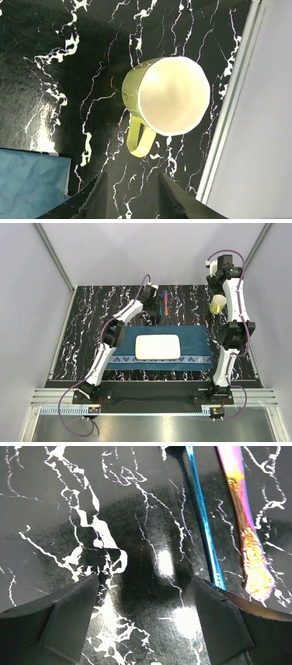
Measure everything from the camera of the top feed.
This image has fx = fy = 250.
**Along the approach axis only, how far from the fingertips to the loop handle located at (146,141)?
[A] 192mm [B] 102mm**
B

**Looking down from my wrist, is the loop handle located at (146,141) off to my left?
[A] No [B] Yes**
A

